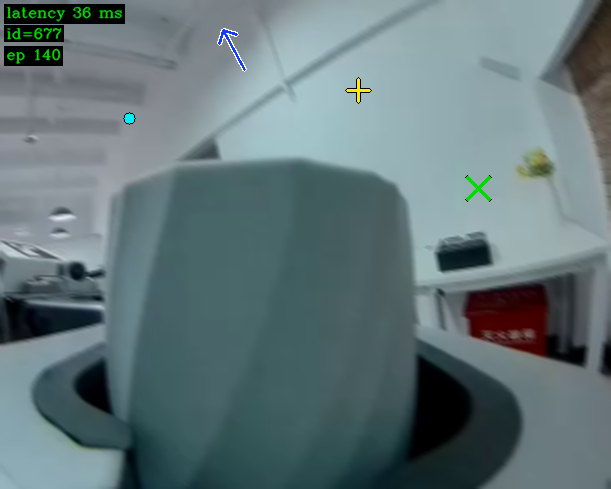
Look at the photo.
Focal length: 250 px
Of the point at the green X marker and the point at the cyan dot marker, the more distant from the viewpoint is the point at the cyan dot marker.
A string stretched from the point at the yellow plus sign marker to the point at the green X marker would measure ninety-three centimetres.
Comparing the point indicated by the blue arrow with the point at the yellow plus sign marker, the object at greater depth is the point indicated by the blue arrow.
